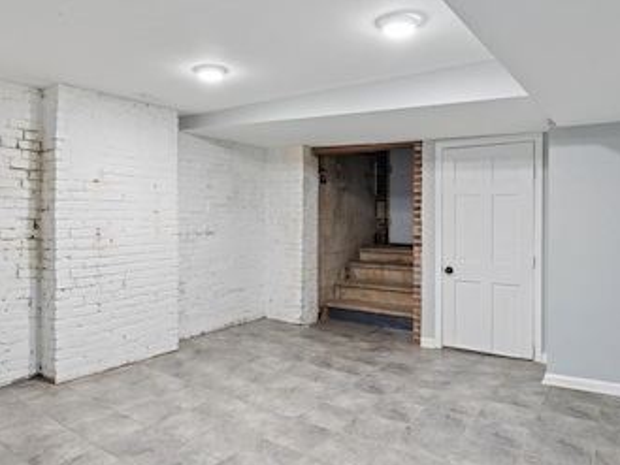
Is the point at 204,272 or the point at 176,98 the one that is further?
the point at 204,272

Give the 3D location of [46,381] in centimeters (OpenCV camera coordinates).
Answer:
(-220, 123, 401)

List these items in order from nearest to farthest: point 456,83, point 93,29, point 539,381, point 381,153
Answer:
point 93,29
point 456,83
point 539,381
point 381,153

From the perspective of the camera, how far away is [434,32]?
2738 mm

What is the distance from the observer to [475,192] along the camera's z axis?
502 centimetres

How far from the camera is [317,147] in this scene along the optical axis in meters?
6.24

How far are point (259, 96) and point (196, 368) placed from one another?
2516 millimetres

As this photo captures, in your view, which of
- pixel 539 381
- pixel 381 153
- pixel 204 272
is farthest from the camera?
pixel 381 153

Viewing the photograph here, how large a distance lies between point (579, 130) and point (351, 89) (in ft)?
6.10

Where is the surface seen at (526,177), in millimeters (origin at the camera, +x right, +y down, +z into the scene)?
(2096, -536, 4735)

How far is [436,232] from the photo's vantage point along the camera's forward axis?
5253 millimetres

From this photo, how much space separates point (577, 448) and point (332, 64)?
9.50 feet

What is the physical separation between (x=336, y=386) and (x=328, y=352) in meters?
0.96

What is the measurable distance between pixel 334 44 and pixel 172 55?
1.08 meters

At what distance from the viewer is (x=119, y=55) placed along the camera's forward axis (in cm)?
317

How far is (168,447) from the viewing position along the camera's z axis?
9.67ft

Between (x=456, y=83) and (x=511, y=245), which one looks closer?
(x=456, y=83)

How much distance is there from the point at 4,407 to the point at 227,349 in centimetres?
205

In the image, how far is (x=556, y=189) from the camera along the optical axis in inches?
158

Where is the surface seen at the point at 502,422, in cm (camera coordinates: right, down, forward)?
(130, 129, 335)

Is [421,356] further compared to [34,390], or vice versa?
[421,356]

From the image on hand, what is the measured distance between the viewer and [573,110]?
3.36 meters

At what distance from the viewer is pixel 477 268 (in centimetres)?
504
